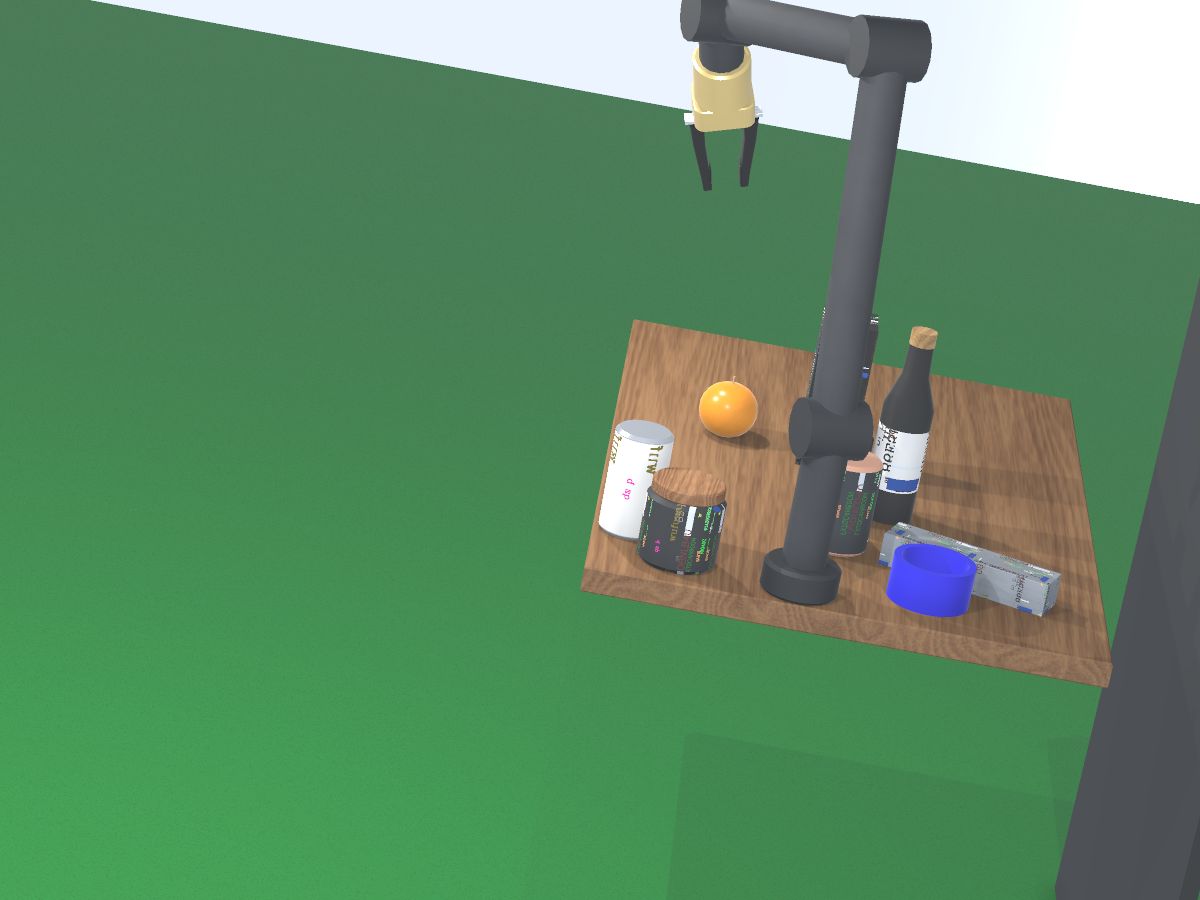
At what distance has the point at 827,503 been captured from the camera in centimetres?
399.7

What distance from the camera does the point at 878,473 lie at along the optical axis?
4.153 metres

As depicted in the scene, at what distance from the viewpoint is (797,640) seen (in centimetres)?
577.9

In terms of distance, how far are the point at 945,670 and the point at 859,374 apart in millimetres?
1872

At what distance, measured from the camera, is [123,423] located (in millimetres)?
6163

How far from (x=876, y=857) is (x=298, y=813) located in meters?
0.807

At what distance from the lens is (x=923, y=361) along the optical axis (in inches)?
167.18

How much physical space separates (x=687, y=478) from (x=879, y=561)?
269 mm

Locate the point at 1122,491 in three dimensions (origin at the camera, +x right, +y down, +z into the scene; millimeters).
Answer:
(948, 75, 6700)

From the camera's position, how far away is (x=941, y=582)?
4041mm

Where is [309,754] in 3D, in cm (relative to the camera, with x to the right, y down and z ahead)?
(-40.1, 42.0, 509.7)

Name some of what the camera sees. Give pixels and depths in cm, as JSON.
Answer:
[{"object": "jar", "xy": [682, 521], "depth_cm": 401.6}, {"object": "bottle", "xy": [905, 431], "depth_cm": 426.0}]

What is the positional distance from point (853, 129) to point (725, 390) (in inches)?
24.49

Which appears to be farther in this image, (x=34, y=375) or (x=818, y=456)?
(x=34, y=375)

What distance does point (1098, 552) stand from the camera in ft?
20.934

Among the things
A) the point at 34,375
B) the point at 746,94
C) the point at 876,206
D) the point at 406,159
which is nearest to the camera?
the point at 876,206

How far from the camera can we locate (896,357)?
7.213 meters

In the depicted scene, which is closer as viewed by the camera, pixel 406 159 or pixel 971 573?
pixel 971 573
